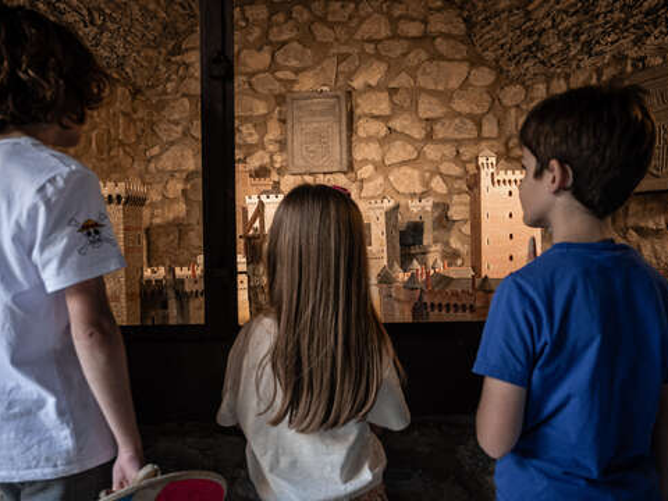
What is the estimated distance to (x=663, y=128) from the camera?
101 inches

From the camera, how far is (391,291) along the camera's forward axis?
2.33m

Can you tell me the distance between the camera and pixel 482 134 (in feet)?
11.2

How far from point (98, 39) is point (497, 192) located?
1.93 meters

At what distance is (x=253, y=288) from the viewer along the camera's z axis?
6.93ft

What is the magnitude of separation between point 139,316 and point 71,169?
3.73ft

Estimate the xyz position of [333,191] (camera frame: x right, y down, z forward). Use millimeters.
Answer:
(-2, -162, 1352)

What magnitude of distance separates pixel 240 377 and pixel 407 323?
0.95 meters

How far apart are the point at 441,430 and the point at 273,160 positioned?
1.77 meters

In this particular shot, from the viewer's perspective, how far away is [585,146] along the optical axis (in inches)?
43.0

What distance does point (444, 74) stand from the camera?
3637 millimetres

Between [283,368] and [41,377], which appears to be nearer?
[41,377]

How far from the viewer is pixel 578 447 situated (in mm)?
1051

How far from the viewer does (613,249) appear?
3.61ft

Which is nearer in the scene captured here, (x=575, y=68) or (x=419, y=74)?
(x=575, y=68)

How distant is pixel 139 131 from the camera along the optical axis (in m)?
2.17

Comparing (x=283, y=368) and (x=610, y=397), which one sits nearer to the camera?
(x=610, y=397)

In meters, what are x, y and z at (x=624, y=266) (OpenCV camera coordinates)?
(0.62, 0.03, 1.08)

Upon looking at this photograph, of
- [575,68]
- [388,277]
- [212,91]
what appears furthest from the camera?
[575,68]

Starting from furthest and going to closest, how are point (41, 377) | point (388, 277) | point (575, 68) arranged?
point (575, 68), point (388, 277), point (41, 377)

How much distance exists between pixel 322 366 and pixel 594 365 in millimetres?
628

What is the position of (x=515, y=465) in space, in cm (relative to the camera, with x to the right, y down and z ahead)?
(41, 49, 113)

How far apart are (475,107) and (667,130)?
1262 mm
